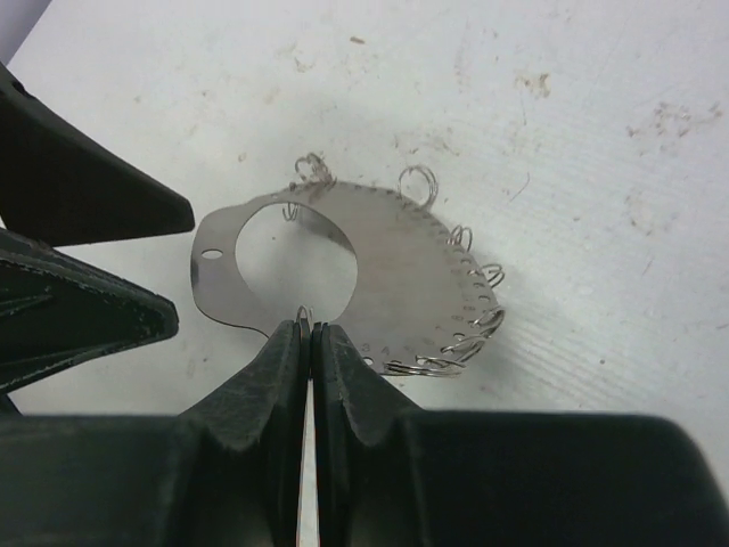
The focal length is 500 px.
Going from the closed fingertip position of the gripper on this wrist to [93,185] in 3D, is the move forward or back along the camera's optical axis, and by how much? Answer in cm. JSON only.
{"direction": "forward", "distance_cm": 3.9}

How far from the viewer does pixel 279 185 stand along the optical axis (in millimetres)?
314

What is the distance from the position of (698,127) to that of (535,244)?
9.0 cm

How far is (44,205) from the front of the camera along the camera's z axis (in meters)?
0.187

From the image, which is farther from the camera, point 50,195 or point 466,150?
point 466,150

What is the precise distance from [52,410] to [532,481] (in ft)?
1.236

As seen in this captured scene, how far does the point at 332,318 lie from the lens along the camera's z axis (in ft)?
0.900

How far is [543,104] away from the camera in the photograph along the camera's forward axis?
0.271 metres

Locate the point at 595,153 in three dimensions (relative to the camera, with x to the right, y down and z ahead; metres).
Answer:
(0.113, -0.059, 0.254)

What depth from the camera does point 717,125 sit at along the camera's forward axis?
0.240 m

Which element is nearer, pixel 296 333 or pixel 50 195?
pixel 296 333

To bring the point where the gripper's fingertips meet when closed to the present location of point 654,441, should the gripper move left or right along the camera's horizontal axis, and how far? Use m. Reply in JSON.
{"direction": "right", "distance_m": 0.035}

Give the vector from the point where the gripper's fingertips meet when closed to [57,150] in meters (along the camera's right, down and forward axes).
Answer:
(-0.100, -0.065, 0.029)

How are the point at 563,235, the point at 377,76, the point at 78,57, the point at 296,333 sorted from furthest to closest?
the point at 78,57
the point at 377,76
the point at 563,235
the point at 296,333

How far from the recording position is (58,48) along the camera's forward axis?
1.516 feet

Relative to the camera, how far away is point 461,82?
0.960 feet

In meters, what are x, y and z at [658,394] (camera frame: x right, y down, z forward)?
(0.121, 0.050, 0.214)

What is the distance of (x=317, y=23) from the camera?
0.349 meters

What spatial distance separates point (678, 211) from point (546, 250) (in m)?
0.057

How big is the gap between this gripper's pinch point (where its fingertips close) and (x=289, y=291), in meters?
0.143

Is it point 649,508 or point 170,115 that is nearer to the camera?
point 649,508

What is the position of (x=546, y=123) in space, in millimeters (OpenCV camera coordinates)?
(95, -79, 268)

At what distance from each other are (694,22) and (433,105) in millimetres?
131

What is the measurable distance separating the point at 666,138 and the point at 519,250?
0.085 metres

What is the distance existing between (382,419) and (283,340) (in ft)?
0.165

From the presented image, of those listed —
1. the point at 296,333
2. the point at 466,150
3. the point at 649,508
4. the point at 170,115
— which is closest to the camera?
the point at 649,508

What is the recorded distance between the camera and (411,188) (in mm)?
282
